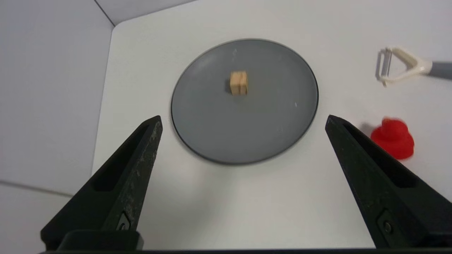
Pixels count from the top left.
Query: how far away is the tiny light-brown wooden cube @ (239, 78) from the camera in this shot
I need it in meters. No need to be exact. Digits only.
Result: 0.35
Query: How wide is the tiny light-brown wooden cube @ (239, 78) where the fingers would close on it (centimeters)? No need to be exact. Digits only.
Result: 3
